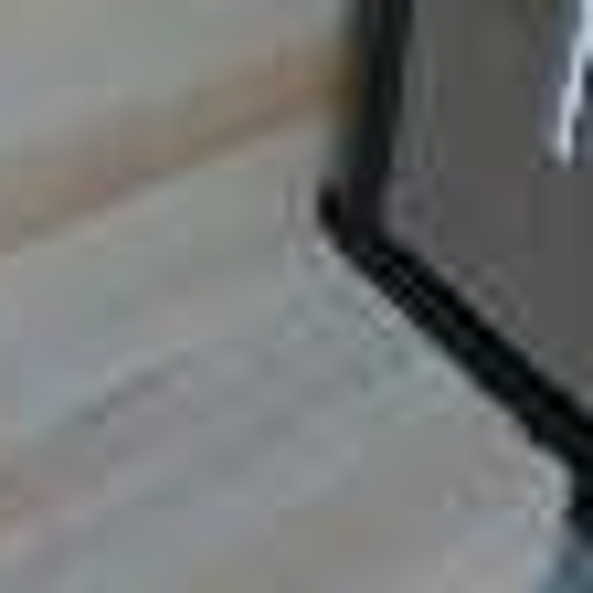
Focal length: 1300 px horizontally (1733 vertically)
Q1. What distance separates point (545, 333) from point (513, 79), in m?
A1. 0.082 m

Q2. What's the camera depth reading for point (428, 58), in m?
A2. 0.580 m

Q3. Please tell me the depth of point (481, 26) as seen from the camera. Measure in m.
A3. 0.558 m

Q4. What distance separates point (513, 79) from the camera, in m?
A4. 0.552 m

